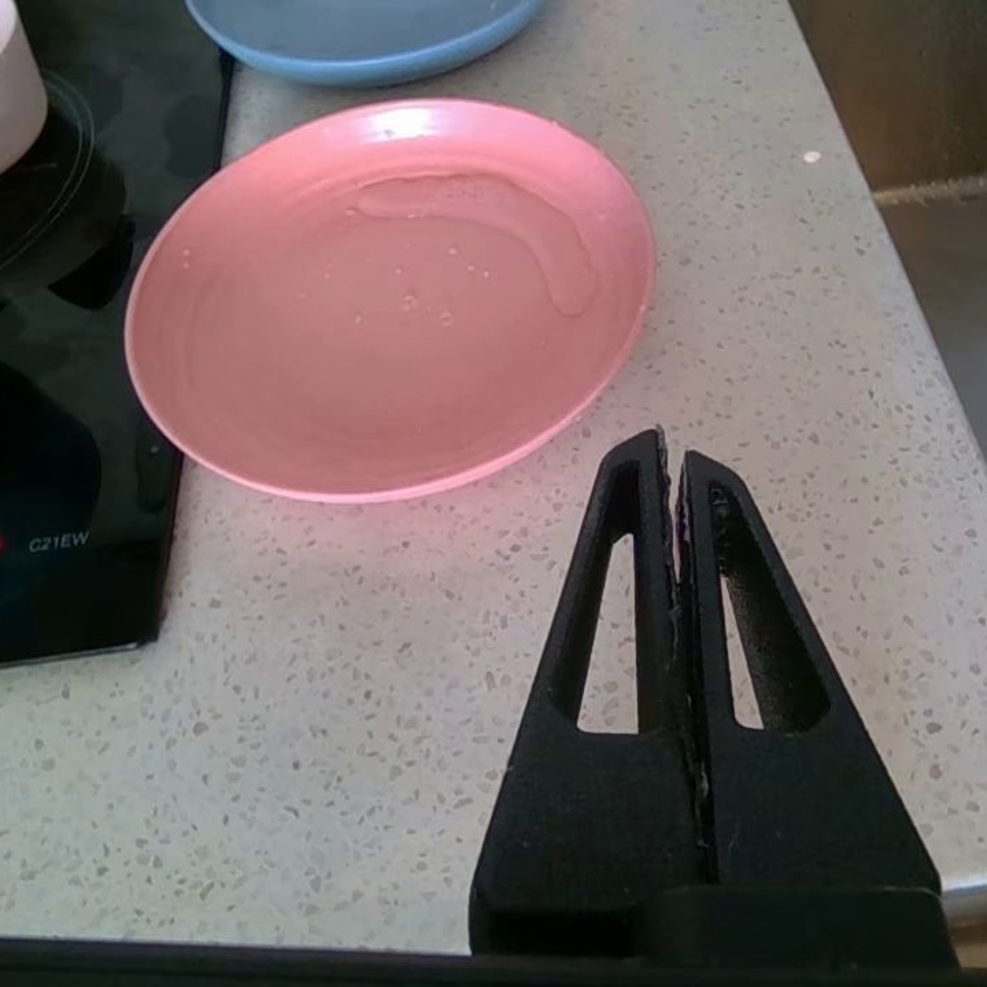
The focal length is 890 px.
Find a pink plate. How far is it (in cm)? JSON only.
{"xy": [390, 295], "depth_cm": 37.0}
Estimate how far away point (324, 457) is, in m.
0.32
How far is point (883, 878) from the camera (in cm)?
7.2
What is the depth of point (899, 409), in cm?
31.6
